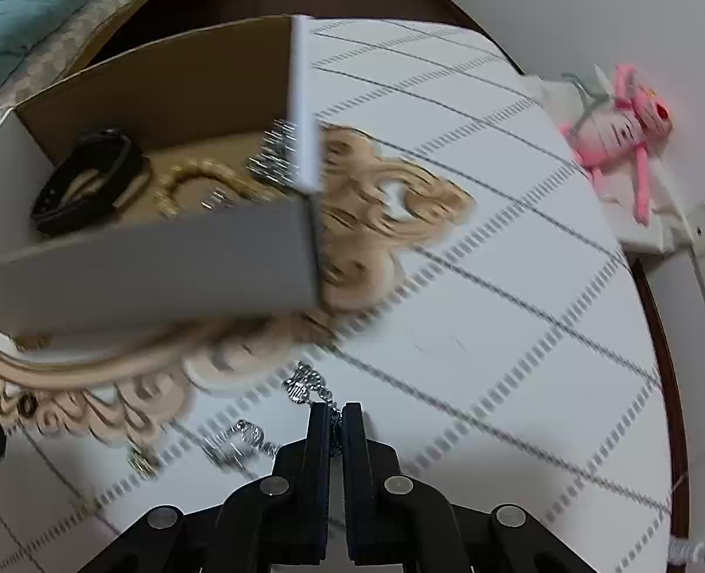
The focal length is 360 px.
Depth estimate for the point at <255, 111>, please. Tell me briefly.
177 mm, roughly.
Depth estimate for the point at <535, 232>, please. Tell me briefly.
165 mm, roughly.
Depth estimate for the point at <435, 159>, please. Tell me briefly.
184 mm, roughly.
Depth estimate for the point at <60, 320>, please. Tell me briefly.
119 mm, roughly.
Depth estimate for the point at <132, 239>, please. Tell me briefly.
83 mm, roughly.
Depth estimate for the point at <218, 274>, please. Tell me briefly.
106 mm, roughly.
